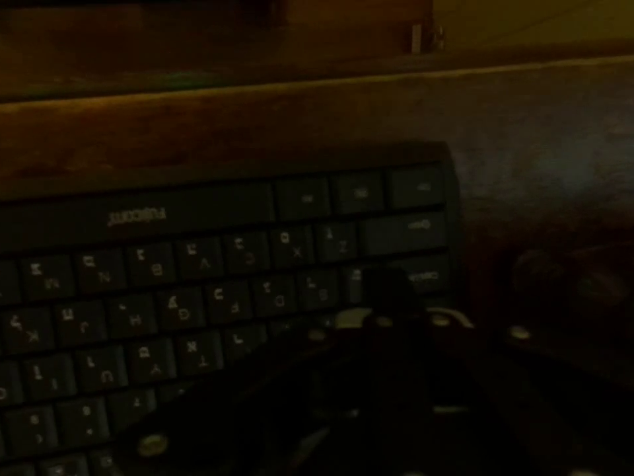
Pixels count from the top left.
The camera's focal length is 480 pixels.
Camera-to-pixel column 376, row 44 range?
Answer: 118.0 centimeters
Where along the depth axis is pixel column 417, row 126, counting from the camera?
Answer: 22.7 centimeters
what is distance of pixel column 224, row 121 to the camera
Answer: 20.8 centimeters
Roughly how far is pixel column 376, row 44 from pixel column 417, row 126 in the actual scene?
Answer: 104.4 centimeters
